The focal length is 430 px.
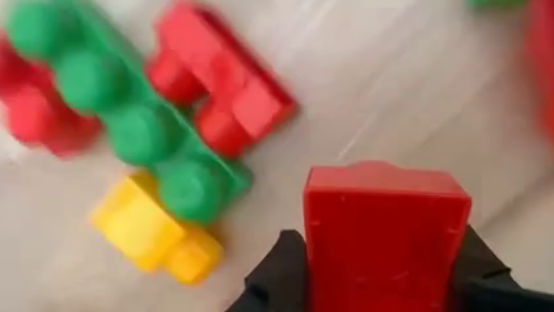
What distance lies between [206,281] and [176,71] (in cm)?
11.1

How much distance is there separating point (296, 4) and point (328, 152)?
0.225ft

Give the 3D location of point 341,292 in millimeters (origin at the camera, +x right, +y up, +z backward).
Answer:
(13, -29, -87)

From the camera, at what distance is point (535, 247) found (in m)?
0.191

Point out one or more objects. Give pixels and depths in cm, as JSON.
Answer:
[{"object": "red block", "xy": [384, 274], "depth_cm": 8.4}]

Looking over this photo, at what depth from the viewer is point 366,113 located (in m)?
0.196

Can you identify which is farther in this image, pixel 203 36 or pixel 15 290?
pixel 15 290

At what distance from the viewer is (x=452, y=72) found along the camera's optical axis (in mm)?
187

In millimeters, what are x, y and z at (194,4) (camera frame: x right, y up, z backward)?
(-34, 62, -179)

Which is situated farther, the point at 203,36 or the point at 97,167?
the point at 97,167

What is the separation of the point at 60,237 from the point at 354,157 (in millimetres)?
169

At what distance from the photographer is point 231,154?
18.9 centimetres

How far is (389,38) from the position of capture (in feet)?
0.624

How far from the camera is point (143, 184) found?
190 mm

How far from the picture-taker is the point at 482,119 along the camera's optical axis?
187 mm

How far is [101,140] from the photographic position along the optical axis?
8.76 inches

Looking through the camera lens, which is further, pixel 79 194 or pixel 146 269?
pixel 79 194

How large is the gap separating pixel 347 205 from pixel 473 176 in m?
0.132
